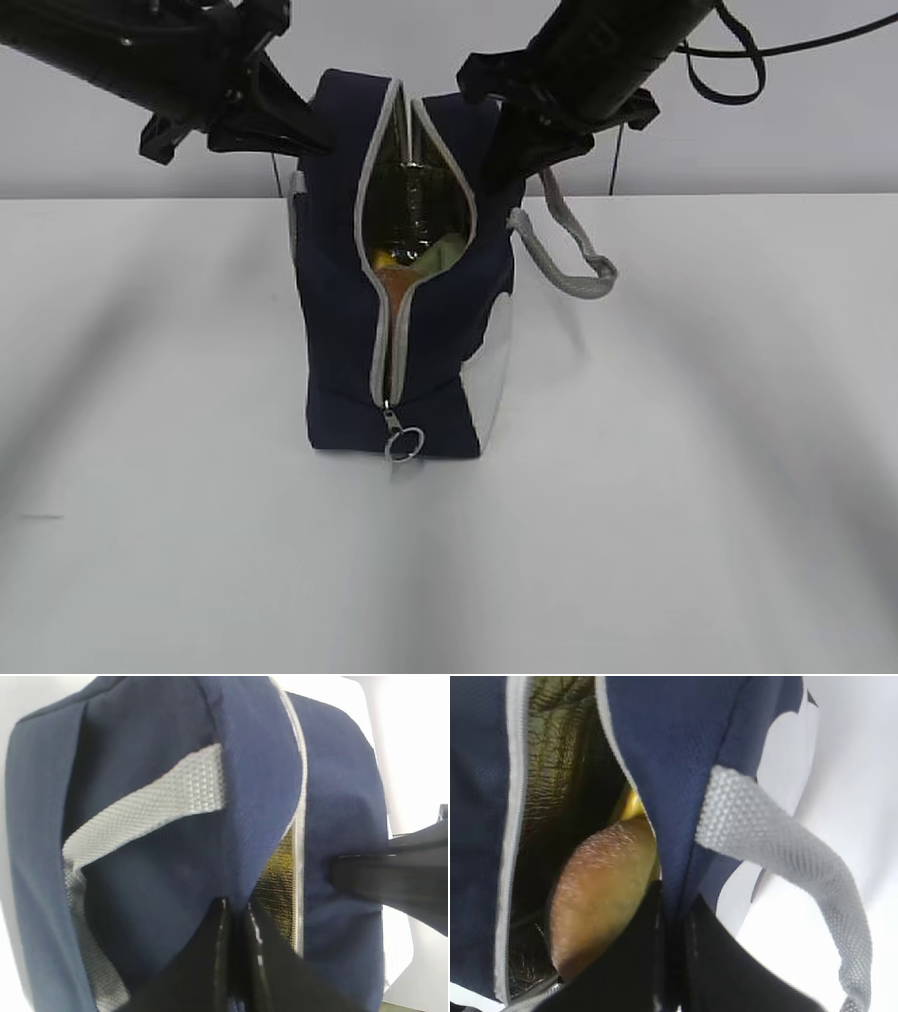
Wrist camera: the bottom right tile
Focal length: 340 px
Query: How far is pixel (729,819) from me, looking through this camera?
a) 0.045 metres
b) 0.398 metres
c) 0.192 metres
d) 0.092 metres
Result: d
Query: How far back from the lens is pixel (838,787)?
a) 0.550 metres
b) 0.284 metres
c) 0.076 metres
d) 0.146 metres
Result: b
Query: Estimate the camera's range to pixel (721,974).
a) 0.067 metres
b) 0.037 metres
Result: a
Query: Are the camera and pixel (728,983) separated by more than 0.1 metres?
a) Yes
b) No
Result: b
